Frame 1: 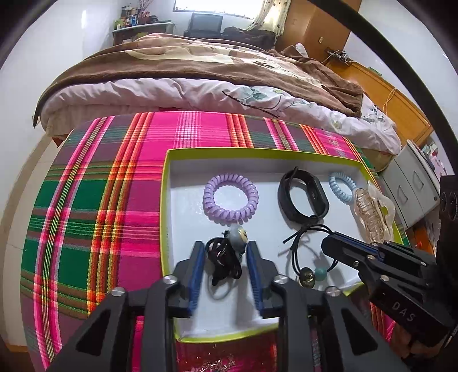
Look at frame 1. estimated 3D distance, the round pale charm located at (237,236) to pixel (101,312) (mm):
94
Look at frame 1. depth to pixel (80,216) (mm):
127
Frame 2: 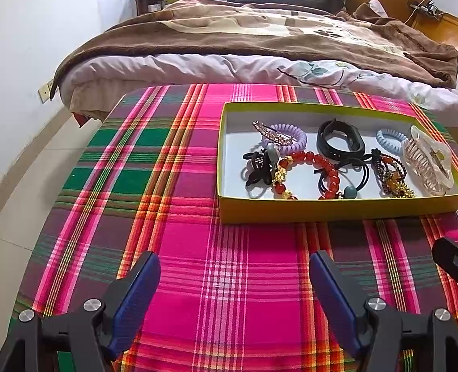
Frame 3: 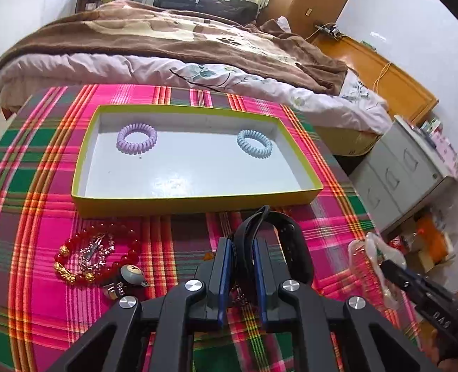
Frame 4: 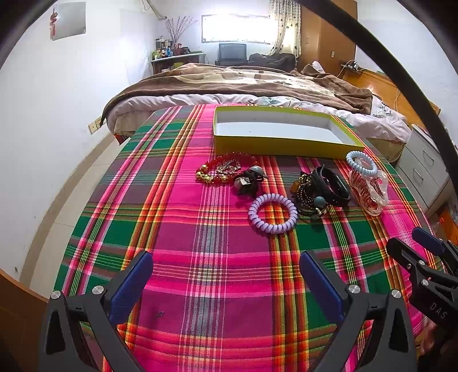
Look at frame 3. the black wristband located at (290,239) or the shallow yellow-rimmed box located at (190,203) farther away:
shallow yellow-rimmed box
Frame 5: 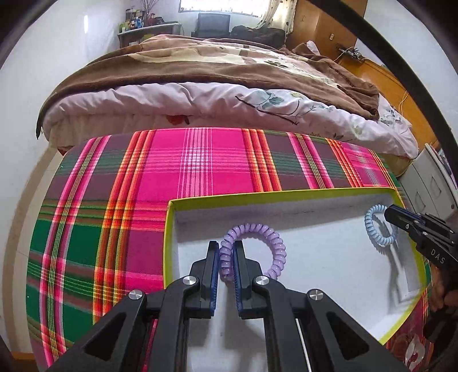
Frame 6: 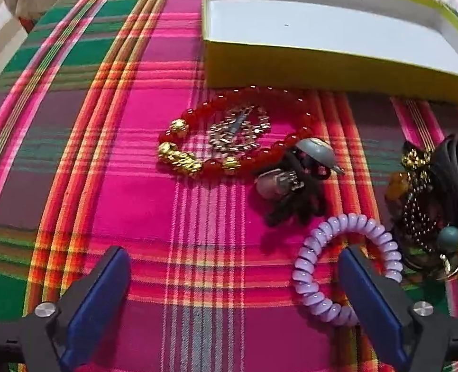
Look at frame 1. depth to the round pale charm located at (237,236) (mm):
117
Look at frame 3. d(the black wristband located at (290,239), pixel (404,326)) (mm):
274
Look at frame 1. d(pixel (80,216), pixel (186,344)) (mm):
147
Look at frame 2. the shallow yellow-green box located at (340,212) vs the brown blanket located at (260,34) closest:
shallow yellow-green box
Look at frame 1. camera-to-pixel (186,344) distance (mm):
94
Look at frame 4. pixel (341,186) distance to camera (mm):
199
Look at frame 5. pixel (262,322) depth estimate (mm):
103
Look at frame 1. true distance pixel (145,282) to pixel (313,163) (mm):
219
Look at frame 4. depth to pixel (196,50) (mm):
1988
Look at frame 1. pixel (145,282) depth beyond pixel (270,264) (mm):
22
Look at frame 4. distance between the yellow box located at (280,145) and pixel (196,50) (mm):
2906
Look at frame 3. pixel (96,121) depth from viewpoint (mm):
235
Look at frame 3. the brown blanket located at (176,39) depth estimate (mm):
743
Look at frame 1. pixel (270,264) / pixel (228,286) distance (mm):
49
